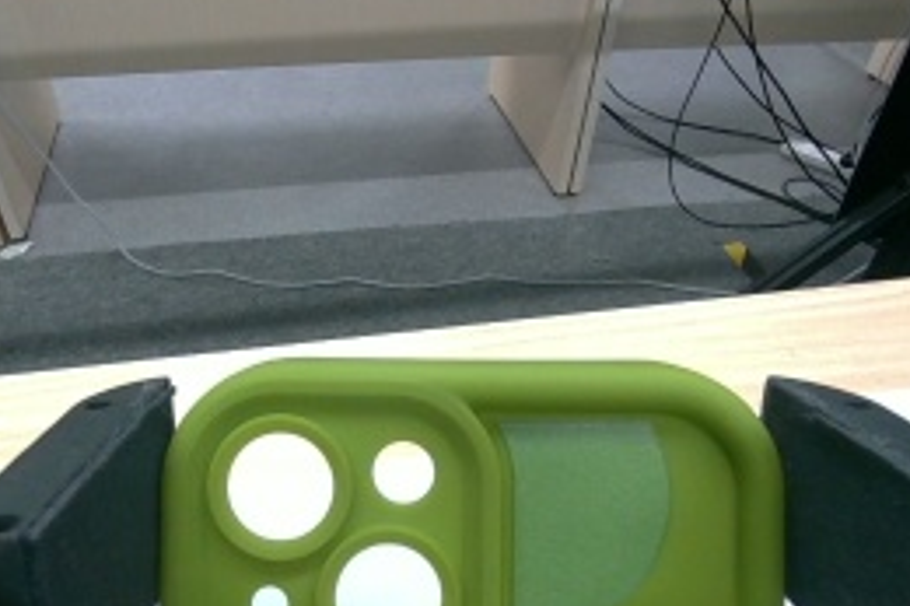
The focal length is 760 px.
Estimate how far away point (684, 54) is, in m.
2.267
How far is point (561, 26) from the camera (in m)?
1.491
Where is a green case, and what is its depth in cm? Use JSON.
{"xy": [470, 537], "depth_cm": 8.1}
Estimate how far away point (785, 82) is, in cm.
215.2
